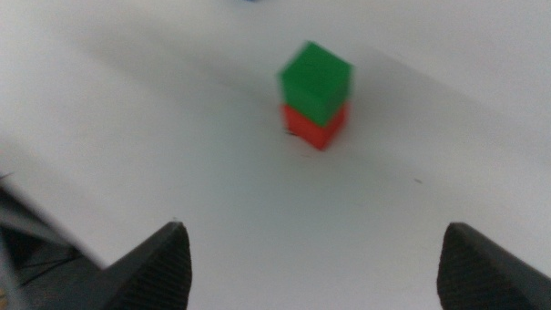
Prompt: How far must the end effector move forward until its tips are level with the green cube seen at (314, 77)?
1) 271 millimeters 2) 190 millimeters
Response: 1) 271 millimeters

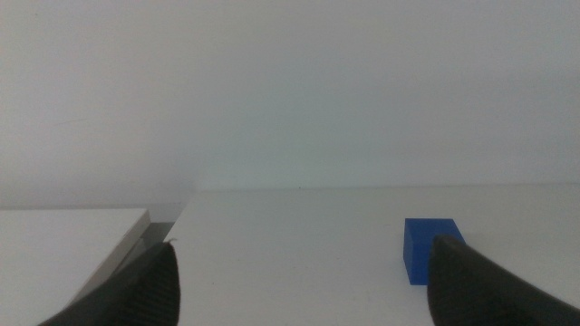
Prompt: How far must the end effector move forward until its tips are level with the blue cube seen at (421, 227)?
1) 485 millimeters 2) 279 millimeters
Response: 2) 279 millimeters

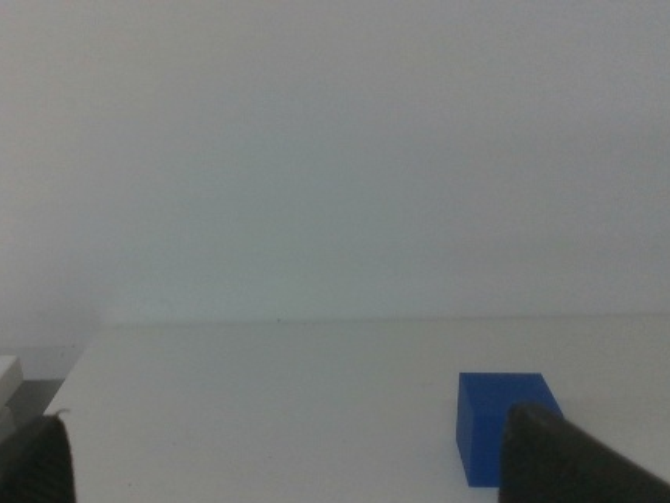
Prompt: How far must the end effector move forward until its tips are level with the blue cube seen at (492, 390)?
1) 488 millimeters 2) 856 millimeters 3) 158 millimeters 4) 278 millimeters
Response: 4) 278 millimeters

